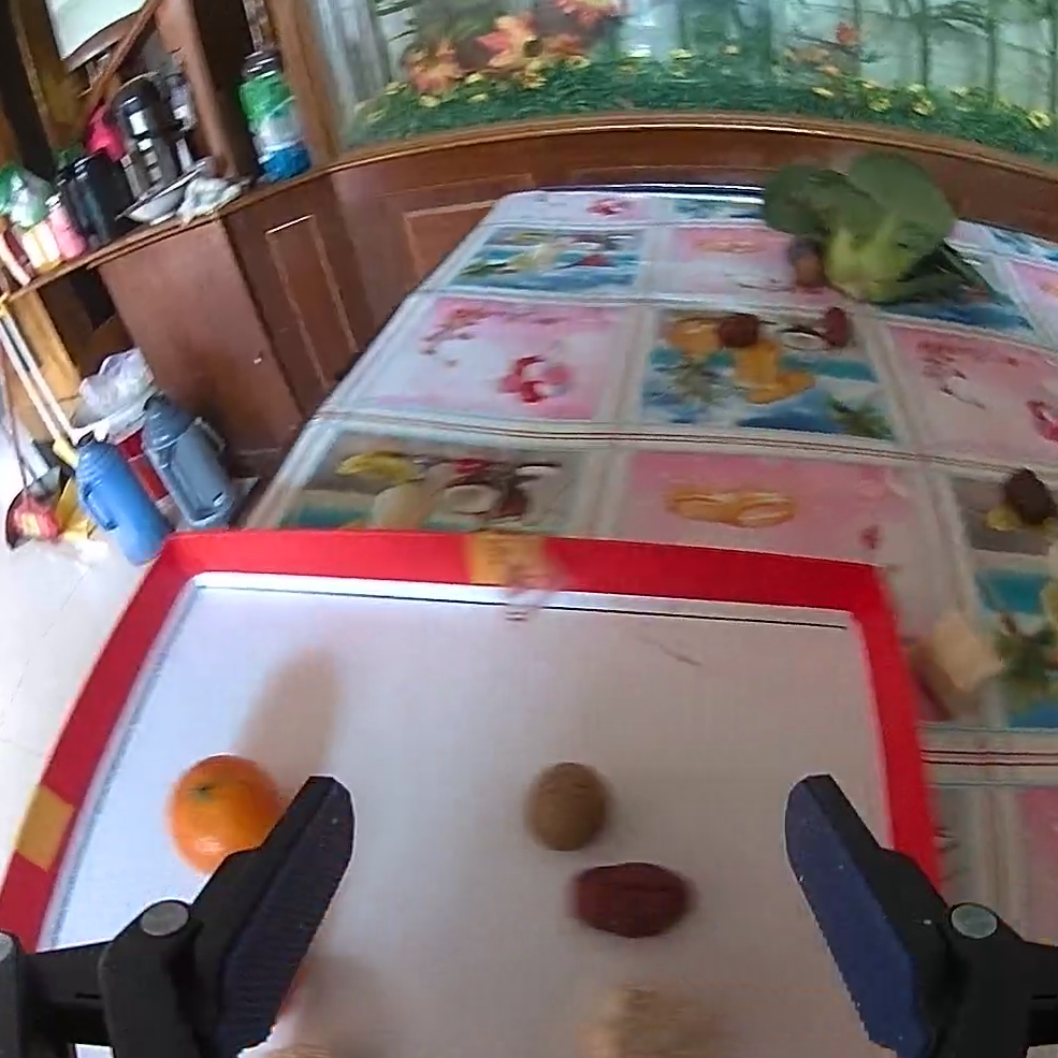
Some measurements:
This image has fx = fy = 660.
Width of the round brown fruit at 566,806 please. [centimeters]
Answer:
About 2.3 centimeters
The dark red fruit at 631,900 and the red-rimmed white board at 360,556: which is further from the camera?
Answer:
The red-rimmed white board
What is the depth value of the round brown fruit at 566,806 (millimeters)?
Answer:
About 164 millimeters
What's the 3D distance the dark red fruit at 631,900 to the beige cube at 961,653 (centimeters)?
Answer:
About 12.6 centimeters
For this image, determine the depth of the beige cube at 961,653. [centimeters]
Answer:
About 18.1 centimeters
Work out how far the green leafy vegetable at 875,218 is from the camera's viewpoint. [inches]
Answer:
About 13.0 inches
